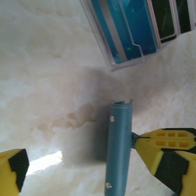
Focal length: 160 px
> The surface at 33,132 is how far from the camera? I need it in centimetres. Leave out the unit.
16.0
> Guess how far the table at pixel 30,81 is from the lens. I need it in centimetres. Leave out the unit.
15.4
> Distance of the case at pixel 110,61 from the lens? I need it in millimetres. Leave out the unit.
224
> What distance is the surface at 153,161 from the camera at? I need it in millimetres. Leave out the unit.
172
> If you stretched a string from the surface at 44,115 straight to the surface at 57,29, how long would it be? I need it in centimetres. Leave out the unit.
9.1
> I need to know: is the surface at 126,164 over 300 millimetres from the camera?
No.
